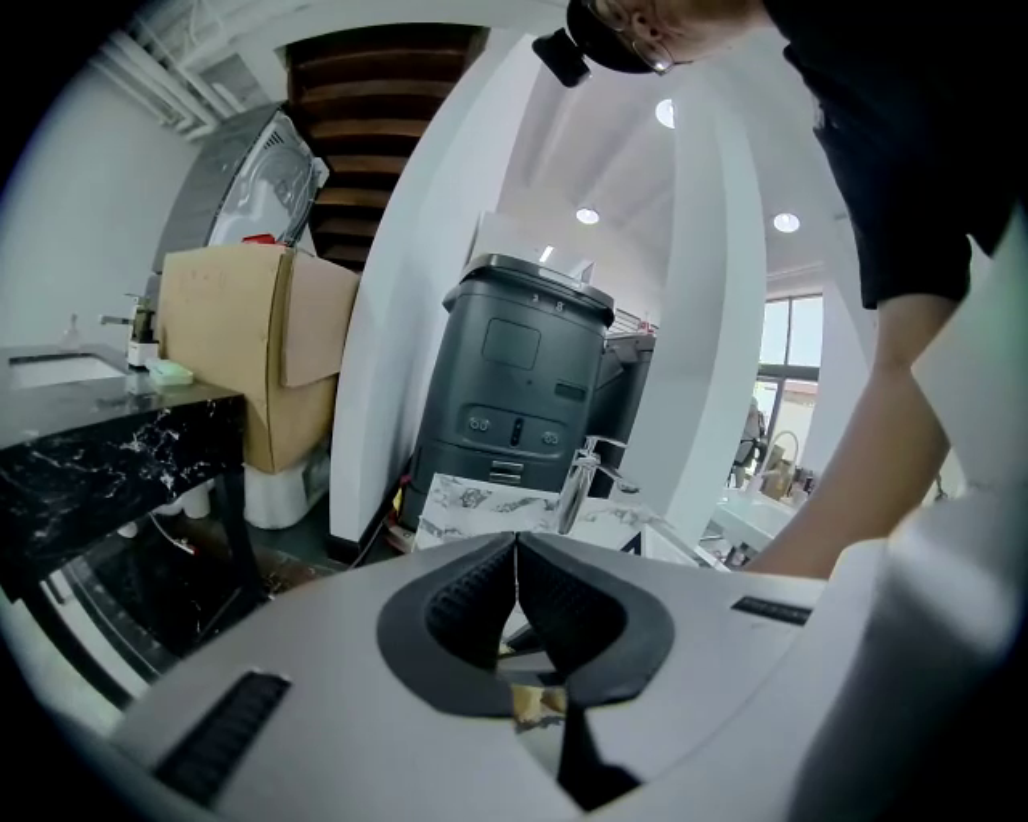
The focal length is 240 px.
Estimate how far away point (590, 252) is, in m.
4.509
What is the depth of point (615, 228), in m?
4.358
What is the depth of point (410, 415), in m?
1.065
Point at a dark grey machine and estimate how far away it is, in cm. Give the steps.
Pixel: (524, 387)
Opposite edges: (429, 386), (590, 419)
Apparent size = sqrt((590 - 429)^2 + (419 - 386)^2) = 164 px
True size ≈ 53.1 cm
Depth = focal length * true size / apparent size = 240 * 53.1 / 164 = 77.7 cm
